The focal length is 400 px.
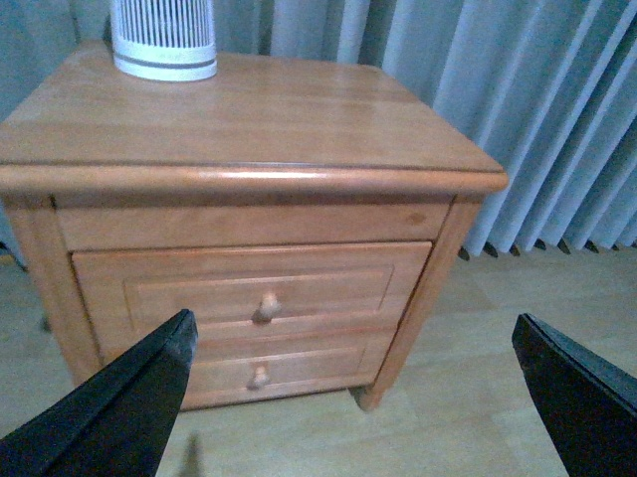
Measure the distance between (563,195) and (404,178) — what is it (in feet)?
3.077

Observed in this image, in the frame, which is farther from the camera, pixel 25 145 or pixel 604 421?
pixel 25 145

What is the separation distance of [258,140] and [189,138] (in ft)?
0.208

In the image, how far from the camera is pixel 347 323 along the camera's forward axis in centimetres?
52.6

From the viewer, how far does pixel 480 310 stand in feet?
3.215

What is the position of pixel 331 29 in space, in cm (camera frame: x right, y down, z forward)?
(2.4, -37.7, 69.1)

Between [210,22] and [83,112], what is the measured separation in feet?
0.703

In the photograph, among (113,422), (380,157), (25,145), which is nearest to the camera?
(113,422)

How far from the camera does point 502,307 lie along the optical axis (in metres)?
1.004

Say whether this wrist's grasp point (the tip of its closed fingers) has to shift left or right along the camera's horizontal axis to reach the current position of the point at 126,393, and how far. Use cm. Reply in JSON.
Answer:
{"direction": "left", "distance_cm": 4.4}

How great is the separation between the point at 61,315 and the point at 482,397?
734 mm

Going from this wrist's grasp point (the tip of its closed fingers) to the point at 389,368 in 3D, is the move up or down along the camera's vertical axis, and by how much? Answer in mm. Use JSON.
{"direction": "down", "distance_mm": 174}

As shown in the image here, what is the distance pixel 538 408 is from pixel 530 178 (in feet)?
3.402

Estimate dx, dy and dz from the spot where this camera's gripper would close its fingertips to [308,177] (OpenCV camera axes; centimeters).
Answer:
(-1.8, -8.1, 25.5)

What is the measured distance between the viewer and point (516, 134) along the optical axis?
89.4 cm

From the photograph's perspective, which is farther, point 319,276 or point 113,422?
point 319,276

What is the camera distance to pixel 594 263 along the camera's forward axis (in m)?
1.250

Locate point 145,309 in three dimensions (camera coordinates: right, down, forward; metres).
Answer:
(-0.188, 0.071, 0.432)

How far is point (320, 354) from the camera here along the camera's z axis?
0.567 metres

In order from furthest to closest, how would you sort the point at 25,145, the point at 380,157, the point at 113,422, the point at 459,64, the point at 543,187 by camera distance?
the point at 543,187
the point at 459,64
the point at 380,157
the point at 25,145
the point at 113,422

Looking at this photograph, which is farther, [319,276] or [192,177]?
[319,276]

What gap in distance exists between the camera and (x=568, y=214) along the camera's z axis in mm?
1118

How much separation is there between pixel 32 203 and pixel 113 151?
79mm

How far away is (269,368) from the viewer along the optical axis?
1.869 feet

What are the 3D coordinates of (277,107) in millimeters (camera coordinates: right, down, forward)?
(-49, -163, 473)

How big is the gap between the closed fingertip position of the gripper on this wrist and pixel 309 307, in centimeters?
39.1

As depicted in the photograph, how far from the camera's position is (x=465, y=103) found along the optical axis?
2.719 feet
